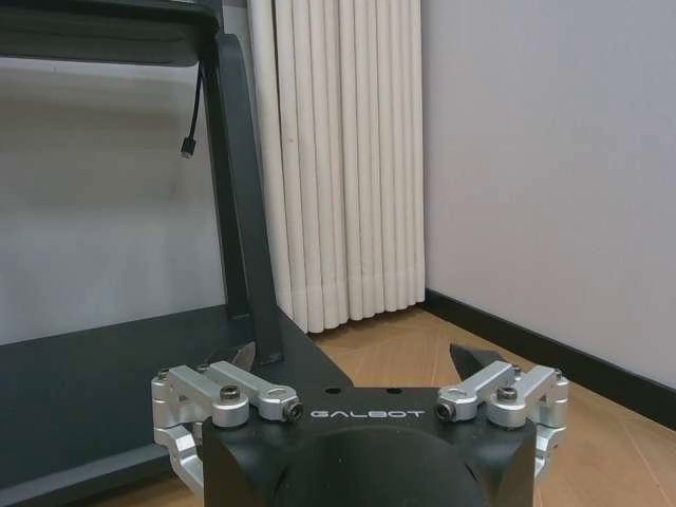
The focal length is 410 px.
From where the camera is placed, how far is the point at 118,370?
0.634m

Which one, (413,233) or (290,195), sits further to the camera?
(413,233)

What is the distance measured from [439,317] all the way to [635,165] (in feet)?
1.733

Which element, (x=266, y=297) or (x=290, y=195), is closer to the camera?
(x=266, y=297)

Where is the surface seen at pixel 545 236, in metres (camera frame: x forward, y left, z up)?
(0.732, -0.379, 0.036)

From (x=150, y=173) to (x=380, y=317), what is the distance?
0.603 meters

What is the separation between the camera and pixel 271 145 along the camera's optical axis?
2.560ft

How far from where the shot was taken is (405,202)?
933mm

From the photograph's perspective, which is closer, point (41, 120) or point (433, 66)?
point (41, 120)

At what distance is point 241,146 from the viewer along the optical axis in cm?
60.3

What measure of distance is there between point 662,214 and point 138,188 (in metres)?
0.882

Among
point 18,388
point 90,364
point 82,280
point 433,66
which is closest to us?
point 18,388

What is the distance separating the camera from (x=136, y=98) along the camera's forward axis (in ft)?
2.550

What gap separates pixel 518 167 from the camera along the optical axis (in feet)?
2.486

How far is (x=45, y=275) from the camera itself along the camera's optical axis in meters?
0.765

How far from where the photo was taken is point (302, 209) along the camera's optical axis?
821mm

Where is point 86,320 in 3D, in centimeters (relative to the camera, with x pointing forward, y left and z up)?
(81.1, 48.7, -12.7)

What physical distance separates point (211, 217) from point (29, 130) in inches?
13.71

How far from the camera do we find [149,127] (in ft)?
2.614

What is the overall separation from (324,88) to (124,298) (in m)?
0.582

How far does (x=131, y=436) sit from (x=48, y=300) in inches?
17.23

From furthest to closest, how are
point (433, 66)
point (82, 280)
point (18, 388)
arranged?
point (433, 66)
point (82, 280)
point (18, 388)

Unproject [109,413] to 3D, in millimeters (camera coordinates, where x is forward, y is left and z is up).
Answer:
(528, 288, -203)
